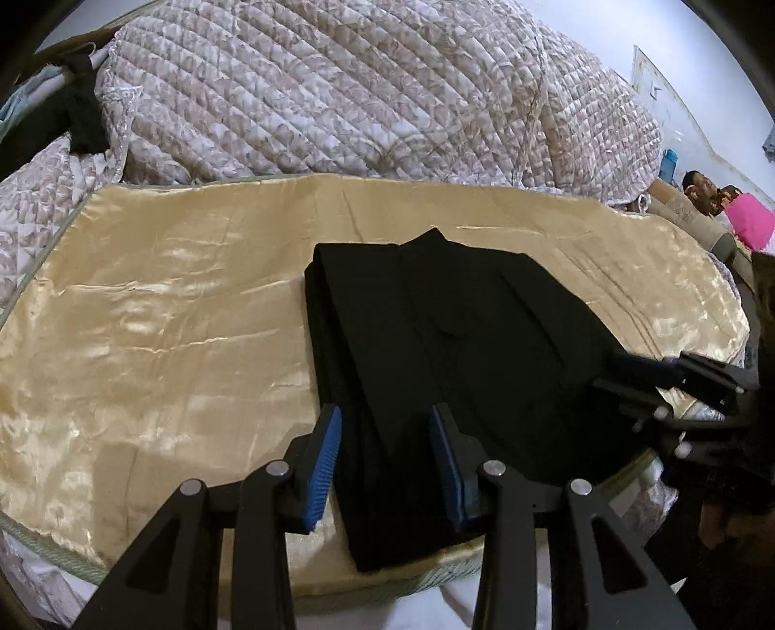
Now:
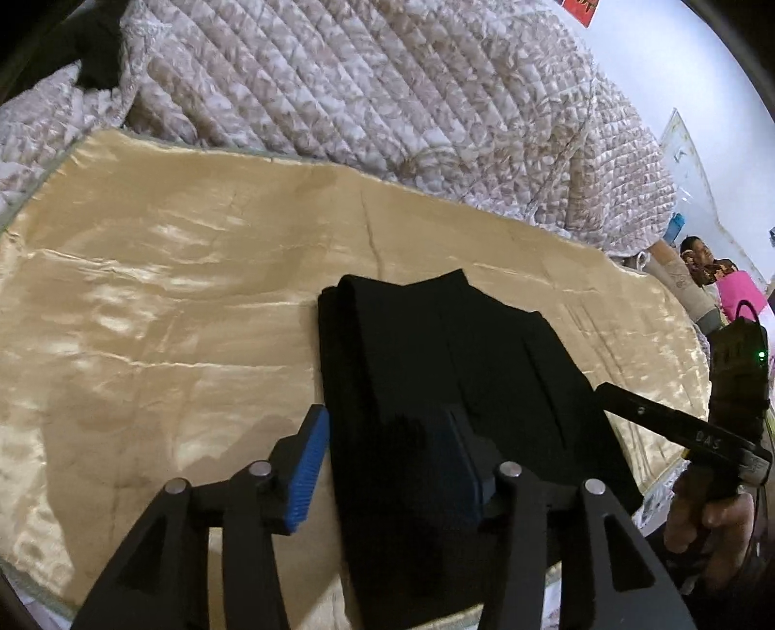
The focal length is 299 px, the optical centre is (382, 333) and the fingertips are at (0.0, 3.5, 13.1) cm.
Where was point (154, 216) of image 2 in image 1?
[163, 244]
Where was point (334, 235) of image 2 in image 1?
[319, 227]
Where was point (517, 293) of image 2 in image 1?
[502, 243]
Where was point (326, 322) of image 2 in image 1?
[310, 289]
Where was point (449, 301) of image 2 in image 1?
[424, 255]
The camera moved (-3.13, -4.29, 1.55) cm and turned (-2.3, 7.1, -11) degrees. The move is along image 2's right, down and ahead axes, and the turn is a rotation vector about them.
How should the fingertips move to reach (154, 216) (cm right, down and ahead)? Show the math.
Same point in image 1: (163, 244)
Lens distortion: too large to triangulate
Estimated depth ≈ 19.2 cm
Right of the camera ≈ -20.2 cm
Down from the camera ≈ -10.4 cm
From the fingertips = (right, down, depth) − fingertips = (-20.2, -10.4, 19.2) − (0.0, 3.5, 13.1) = (-20.2, -13.9, 6.1) cm
Between the fingers? no
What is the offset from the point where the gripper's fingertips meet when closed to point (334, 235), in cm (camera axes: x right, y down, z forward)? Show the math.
Same point in image 1: (319, 227)
Lens distortion: too large to triangulate
Estimated depth ≈ 25.7 cm
Right of the camera ≈ -4.4 cm
Down from the camera ≈ -8.8 cm
From the fingertips = (right, down, depth) − fingertips = (-4.4, -8.8, 25.7) − (0.0, 3.5, 13.1) = (-4.4, -12.3, 12.6) cm
Between the fingers? no
